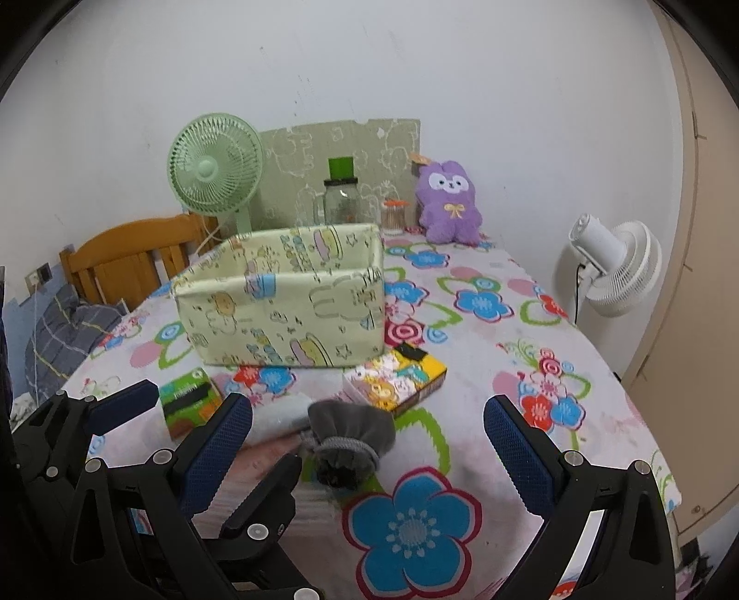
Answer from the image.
Straight-line distance, point (510, 121) to the pale-green fabric bin @ (287, 304): seventy-two centimetres.
Measured from the camera, the tabletop @ (485, 365) is twenty-six centimetres away.
In camera coordinates, the pale-green fabric bin @ (287, 304) has a depth of twenty-two centimetres.
In terms of distance to the camera, between the green tissue pack @ (187, 402) and point (453, 93) the larger belongs to point (453, 93).
The distance from the camera to the yellow cartoon-print pack @ (397, 379) is twenty-two centimetres.
Looking at point (320, 479) and point (510, 121), the one further back is point (510, 121).
